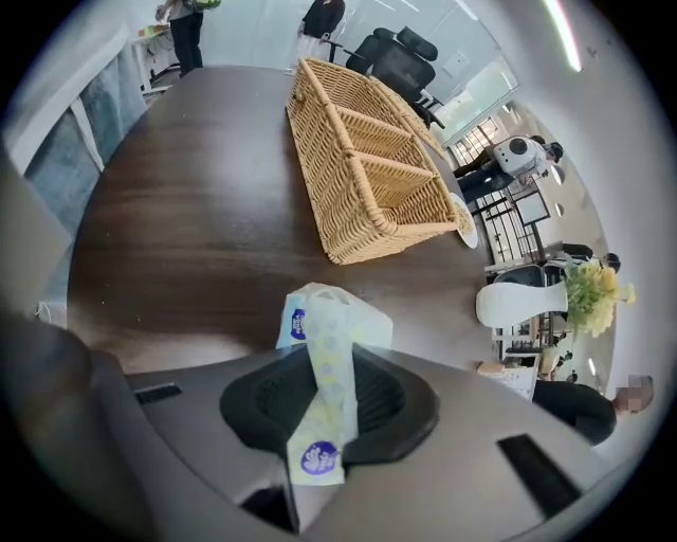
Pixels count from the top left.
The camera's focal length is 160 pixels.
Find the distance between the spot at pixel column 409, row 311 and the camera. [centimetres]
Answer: 21.2 cm
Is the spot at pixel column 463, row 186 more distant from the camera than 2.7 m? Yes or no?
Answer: no
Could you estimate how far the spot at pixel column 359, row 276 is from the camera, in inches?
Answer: 7.4 in
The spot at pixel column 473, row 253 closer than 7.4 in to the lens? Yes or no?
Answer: no
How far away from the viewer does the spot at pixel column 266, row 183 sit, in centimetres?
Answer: 16.4 cm
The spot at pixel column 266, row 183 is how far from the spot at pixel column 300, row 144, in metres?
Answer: 0.073 m
